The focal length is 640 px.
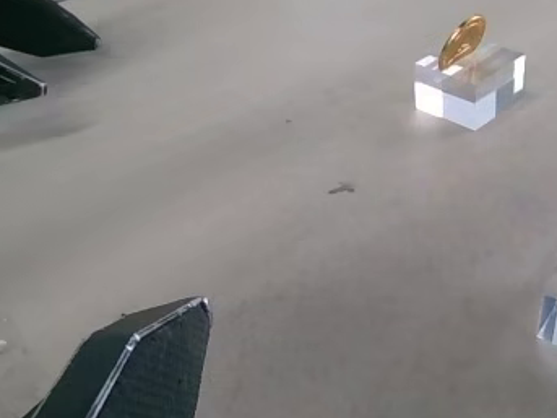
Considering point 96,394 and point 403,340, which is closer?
point 96,394

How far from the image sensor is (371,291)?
182 millimetres

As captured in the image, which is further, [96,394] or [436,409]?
[436,409]

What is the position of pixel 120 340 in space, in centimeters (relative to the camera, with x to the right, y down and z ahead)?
(-1.9, 1.6, 7.8)

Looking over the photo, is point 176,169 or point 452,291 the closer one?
point 452,291

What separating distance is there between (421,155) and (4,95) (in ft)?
0.564

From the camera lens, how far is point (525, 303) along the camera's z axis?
0.552 feet

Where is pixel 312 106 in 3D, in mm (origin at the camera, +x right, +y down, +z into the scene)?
(15, -41, 266)

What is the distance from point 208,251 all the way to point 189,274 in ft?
0.036

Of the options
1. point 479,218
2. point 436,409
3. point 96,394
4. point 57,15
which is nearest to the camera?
point 96,394

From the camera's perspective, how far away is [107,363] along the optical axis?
0.074 m

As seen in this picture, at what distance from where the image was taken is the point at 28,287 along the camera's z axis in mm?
205

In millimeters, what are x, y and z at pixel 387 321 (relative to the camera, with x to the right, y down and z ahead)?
(30, 31, 172)

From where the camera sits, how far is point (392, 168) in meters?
0.227

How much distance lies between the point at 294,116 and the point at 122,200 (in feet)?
0.250

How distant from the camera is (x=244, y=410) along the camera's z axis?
15.7cm

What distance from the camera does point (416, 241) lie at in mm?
196

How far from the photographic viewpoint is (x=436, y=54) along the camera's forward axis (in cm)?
28.6

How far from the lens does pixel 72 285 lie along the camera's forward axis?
20.2 cm

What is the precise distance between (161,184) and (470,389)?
135 mm

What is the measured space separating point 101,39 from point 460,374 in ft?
0.868

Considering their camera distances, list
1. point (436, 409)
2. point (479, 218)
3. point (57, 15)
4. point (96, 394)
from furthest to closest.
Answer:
1. point (57, 15)
2. point (479, 218)
3. point (436, 409)
4. point (96, 394)

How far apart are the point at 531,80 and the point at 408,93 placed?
52mm
